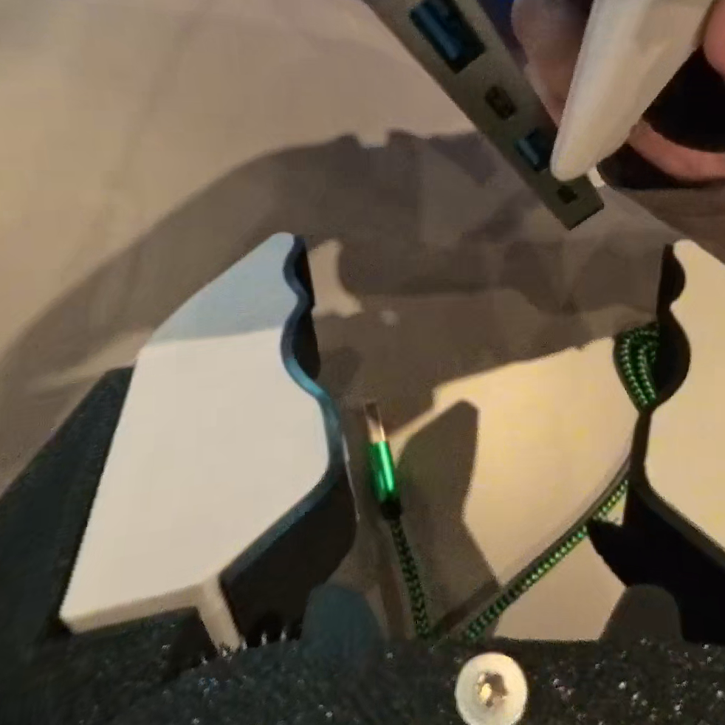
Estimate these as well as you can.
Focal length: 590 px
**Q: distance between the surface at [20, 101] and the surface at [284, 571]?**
20.3 cm

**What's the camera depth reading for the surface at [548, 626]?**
18.5 cm

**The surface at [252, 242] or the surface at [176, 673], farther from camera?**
The surface at [252, 242]

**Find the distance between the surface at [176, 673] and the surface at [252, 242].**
16.1 cm

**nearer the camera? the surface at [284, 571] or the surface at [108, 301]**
The surface at [284, 571]

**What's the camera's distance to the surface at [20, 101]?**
21.2 cm

